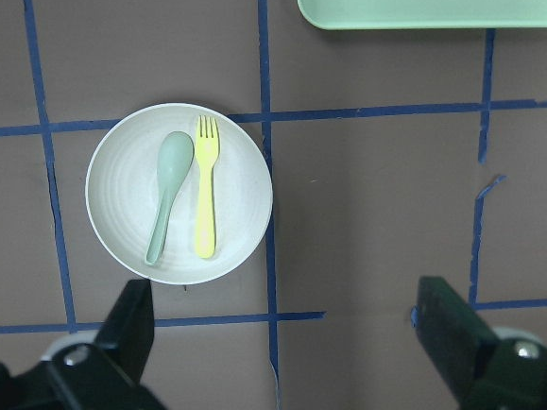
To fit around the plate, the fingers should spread 200 mm.
